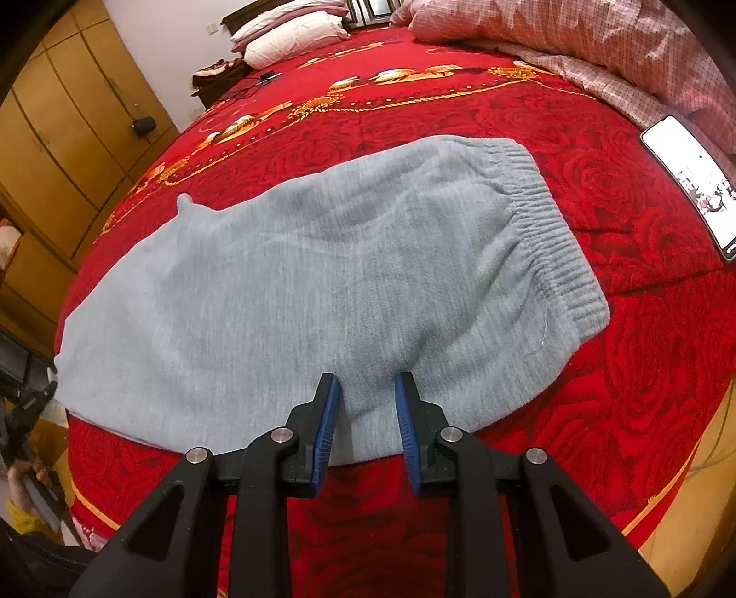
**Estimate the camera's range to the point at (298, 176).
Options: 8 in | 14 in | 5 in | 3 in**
8 in

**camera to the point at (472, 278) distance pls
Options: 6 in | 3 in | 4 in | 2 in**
4 in

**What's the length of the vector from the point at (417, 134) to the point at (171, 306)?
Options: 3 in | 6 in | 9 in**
9 in

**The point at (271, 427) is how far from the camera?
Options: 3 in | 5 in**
5 in

